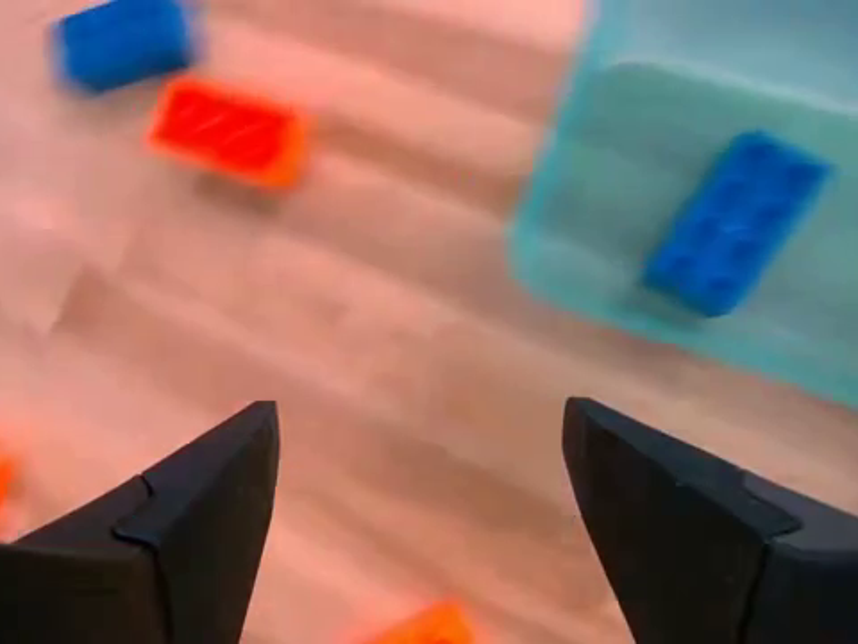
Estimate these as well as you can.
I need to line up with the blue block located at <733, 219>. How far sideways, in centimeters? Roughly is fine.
13 centimeters to the right, approximately.
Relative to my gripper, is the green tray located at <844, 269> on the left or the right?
Hmm, right.
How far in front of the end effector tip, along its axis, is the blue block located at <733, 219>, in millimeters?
122 millimeters more.
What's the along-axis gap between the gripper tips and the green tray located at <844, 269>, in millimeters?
About 127 millimeters.
